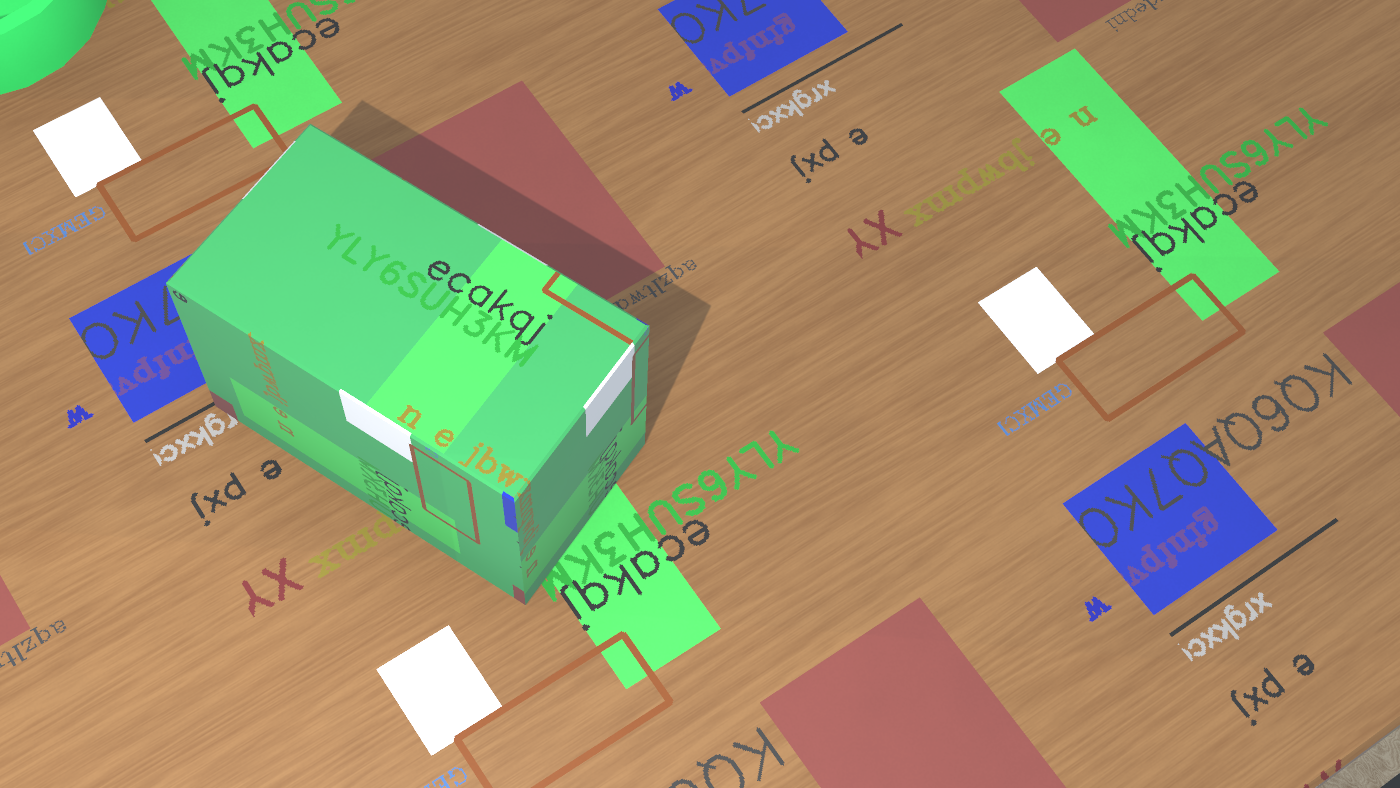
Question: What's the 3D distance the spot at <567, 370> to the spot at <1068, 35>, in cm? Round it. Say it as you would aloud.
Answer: Twenty-six centimetres

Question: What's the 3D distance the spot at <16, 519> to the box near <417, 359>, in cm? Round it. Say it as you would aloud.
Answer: Fifteen centimetres

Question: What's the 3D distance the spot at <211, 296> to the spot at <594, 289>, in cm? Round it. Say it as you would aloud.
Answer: Fourteen centimetres

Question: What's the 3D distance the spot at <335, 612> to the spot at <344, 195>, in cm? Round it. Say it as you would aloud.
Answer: Thirteen centimetres

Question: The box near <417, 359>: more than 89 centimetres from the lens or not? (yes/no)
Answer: No

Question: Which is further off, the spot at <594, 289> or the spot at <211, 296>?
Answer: The spot at <594, 289>

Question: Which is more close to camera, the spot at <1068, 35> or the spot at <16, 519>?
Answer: The spot at <16, 519>

